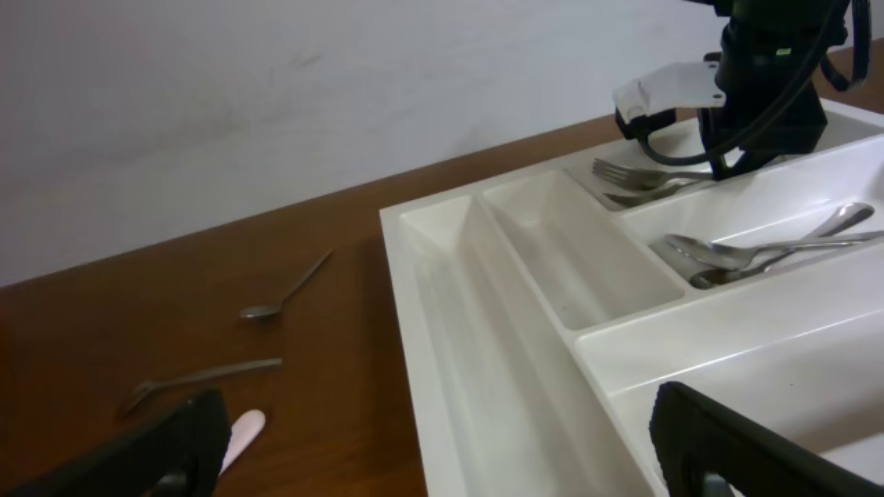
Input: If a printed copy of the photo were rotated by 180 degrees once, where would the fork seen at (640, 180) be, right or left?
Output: left
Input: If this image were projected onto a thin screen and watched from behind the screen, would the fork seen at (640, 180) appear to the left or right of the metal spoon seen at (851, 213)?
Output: right
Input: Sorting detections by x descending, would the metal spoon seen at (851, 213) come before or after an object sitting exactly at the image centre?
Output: before
